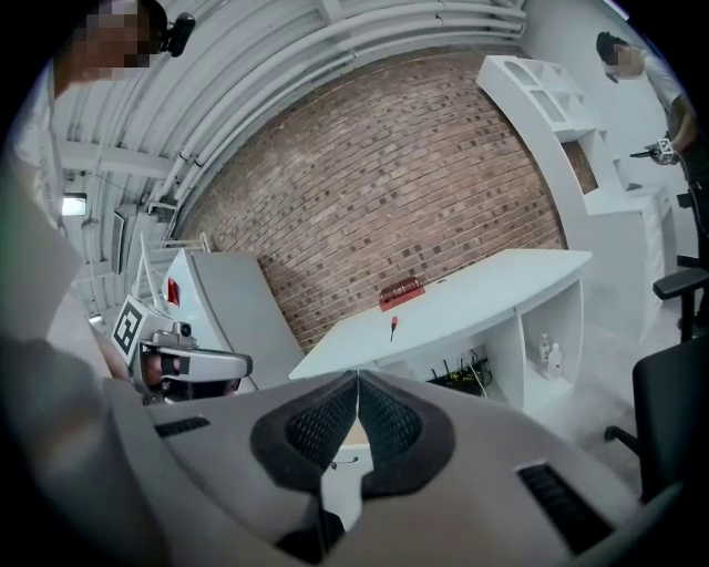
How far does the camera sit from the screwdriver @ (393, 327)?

62.5cm

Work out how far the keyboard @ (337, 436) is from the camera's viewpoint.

no keyboard visible

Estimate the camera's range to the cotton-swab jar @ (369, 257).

no cotton-swab jar in view

